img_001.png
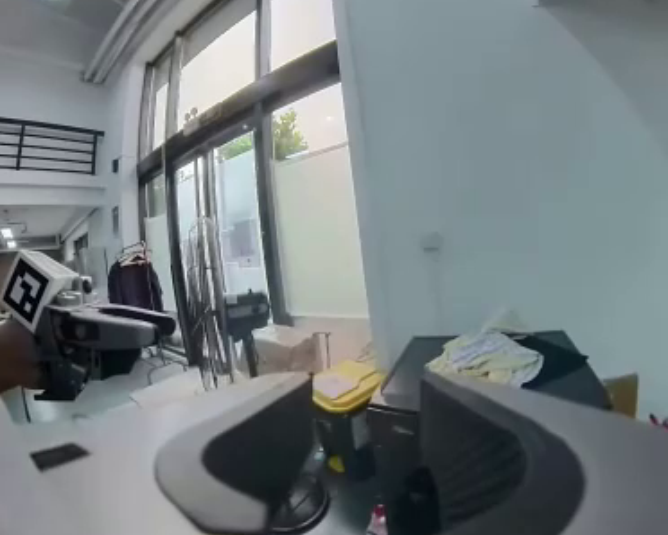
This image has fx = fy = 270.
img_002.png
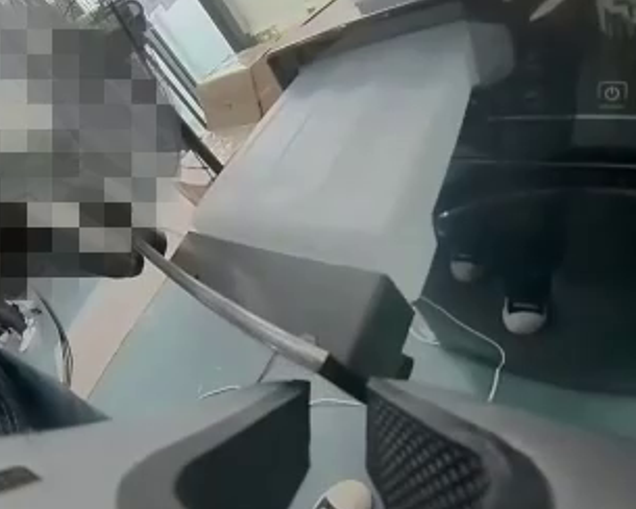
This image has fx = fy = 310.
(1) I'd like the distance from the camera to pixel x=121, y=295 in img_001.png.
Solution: Roughly 9.4 ft from the viewpoint.
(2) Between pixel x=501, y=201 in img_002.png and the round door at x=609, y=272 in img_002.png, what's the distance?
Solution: My estimate is 0.5 ft.
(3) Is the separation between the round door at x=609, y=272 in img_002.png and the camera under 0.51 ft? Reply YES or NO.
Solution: NO.
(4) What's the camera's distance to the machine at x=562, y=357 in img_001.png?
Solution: Its depth is about 2.1 ft.
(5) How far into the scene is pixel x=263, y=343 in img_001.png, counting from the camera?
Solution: Approximately 5.9 ft.
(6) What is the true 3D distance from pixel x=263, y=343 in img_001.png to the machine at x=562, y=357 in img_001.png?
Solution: It's about 5.4 ft.
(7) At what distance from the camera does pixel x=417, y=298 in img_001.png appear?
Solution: The camera is 4.4 ft from pixel x=417, y=298 in img_001.png.
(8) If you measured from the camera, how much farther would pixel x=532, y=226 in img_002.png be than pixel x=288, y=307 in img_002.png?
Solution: The gap is 0.4 ft.
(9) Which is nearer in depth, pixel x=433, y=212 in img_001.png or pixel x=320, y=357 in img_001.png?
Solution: I'd say pixel x=433, y=212 in img_001.png.
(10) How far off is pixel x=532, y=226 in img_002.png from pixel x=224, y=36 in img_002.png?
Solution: It's about 6.4 ft.
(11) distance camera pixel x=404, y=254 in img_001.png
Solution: Roughly 4.4 ft.
